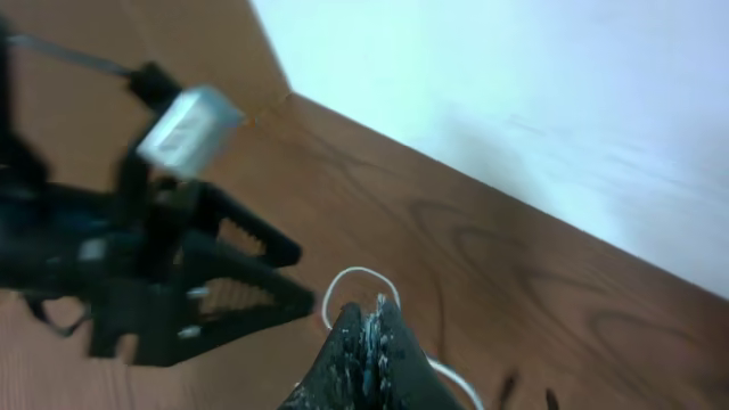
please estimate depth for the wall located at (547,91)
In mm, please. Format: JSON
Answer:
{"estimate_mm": 409}
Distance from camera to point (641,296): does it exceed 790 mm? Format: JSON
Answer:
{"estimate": false}
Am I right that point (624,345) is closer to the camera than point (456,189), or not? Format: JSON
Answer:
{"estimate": true}
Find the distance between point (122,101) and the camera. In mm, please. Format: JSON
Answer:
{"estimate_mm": 735}
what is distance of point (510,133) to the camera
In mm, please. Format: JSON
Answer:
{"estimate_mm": 491}
